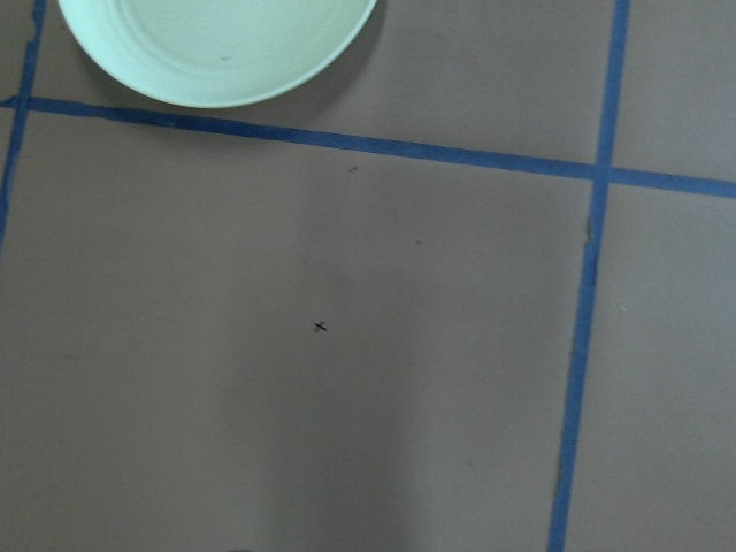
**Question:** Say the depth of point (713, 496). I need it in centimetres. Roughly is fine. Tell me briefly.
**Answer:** Approximately 33 cm.

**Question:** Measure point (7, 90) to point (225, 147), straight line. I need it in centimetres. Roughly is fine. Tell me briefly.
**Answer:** About 17 cm.

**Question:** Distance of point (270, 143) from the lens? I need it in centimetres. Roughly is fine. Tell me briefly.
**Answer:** Estimated at 36 cm.

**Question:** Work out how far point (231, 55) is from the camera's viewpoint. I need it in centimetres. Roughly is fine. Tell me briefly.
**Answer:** 36 cm or so.

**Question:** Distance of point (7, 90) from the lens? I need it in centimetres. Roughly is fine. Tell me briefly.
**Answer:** Looks like 38 cm.

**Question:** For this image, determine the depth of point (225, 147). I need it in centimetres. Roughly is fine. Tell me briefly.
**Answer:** 37 cm.

